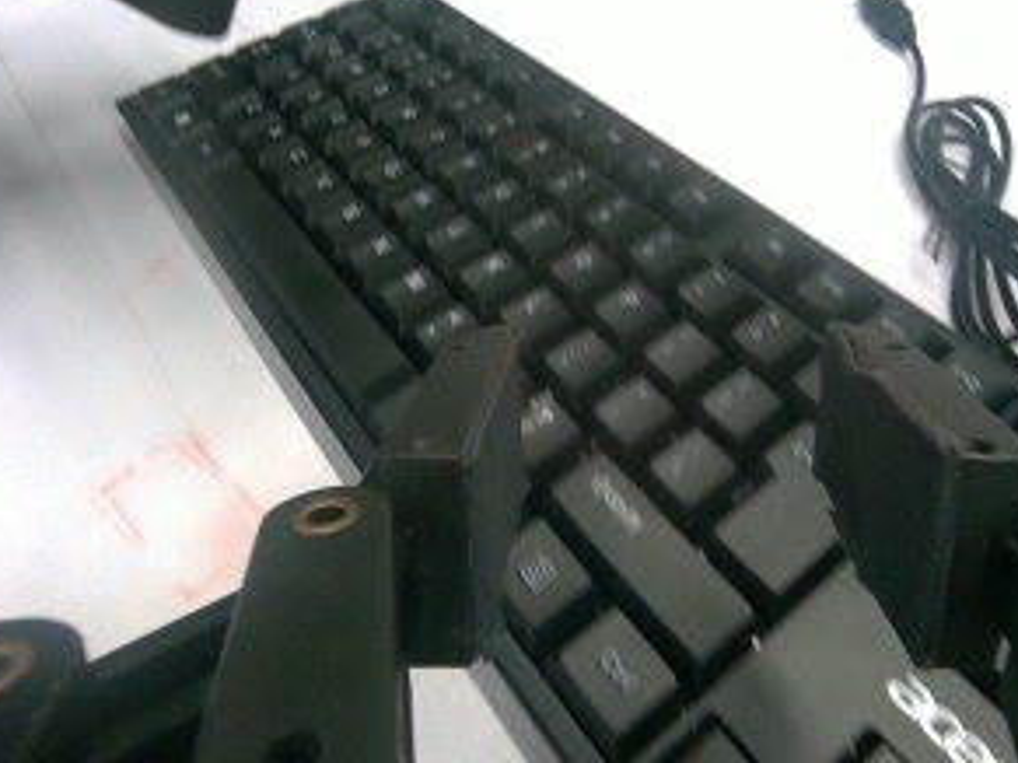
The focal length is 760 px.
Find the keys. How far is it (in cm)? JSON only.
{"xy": [676, 488], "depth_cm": 15.5}
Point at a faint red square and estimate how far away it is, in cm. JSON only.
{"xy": [183, 505], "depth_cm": 18.2}
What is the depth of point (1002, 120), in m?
0.246
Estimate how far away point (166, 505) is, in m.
0.183
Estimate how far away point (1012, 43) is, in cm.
30.6
